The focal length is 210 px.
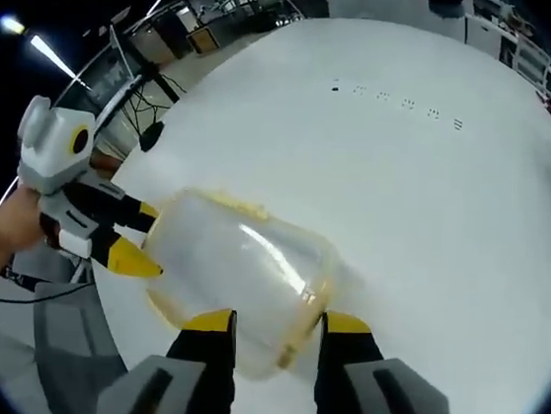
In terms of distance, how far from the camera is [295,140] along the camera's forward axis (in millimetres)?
281

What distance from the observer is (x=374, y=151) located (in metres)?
0.230

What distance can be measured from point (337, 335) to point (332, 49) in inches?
22.52

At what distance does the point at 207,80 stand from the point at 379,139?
0.561 metres

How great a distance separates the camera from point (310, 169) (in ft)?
0.818

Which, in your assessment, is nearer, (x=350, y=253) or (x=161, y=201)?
(x=350, y=253)

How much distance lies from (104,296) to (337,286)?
0.427m

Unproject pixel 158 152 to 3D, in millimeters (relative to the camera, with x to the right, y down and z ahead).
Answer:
(-275, -130, 424)

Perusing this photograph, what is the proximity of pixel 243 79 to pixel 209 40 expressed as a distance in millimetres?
4484

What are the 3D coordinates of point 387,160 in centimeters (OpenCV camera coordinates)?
(13.4, -5.6, 21.9)

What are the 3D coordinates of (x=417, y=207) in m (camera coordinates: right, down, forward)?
(0.149, 0.000, 0.182)

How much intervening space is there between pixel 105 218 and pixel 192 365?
0.693ft

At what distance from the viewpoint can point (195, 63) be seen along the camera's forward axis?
335.6cm

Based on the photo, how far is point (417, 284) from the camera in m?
0.151

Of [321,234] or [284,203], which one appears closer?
[321,234]

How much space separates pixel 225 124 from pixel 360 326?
0.378m

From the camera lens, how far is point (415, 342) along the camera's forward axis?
12.5 centimetres

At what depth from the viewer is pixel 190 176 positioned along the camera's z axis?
32.8 centimetres

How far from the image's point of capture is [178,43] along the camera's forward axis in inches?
138.62

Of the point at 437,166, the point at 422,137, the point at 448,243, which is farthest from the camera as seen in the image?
the point at 422,137

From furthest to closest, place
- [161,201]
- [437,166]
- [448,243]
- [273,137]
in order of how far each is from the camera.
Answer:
[161,201] → [273,137] → [437,166] → [448,243]

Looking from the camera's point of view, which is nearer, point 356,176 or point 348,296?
point 348,296

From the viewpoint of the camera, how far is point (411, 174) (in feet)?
0.657
